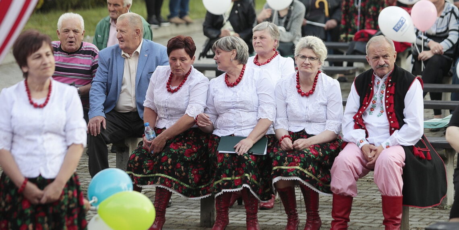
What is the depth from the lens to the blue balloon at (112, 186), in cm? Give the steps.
Edges: (87, 196), (129, 177)
True span across the view ≈ 28.1 cm
Span in pixels = √((129 − 87)² + (196 − 177)²) = 46 px
Focal length ≈ 1250 px
Distance from the camera = focal length × true span ÷ span in pixels = 1250 × 28.1 ÷ 46 = 763.6 cm
